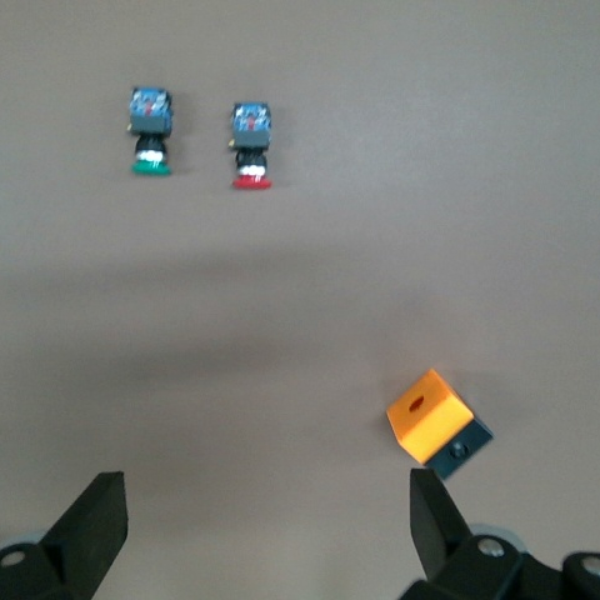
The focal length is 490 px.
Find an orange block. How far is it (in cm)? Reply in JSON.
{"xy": [438, 424], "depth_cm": 47.4}
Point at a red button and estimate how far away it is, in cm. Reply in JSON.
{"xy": [253, 183], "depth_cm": 47.3}
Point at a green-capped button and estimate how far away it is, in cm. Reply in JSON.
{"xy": [150, 131], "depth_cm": 46.1}
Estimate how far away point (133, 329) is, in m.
0.530
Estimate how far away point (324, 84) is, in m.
0.478
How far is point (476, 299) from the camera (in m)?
0.524
